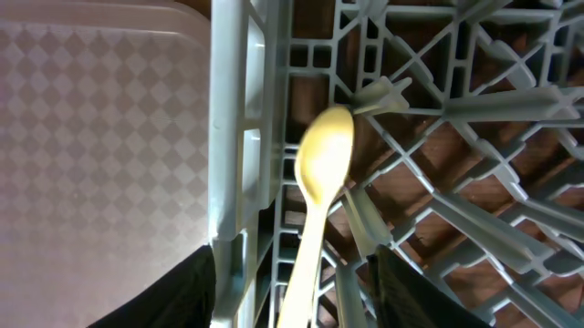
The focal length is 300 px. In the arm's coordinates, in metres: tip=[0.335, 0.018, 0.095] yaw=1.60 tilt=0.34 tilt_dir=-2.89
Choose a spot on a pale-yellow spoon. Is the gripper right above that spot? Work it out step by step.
Pale-yellow spoon: at (320, 178)
Going straight down, the gripper lands at: (301, 201)
Error right in the picture ≈ 0.012 m
Error up in the picture ≈ 0.021 m
Picture right, in the arm's axes = (cos(yaw), sin(yaw)) = (cos(1.60), sin(1.60)) = (-0.029, 1.000)
Picture up, in the arm's axes = (-sin(yaw), cos(yaw)) = (-1.000, -0.029)
Move = error right × picture right + error up × picture up = 0.012 × (-0.029, 1.000) + 0.021 × (-1.000, -0.029) = (-0.021, 0.011) m
Target = tip + move = (0.335, 0.018) + (-0.021, 0.011) = (0.314, 0.029) m
Length of the move = √((-0.021)² + 0.011²) = 0.024 m
Lined up (within 0.02 m)? 0.024 ≥ 0.02, so no
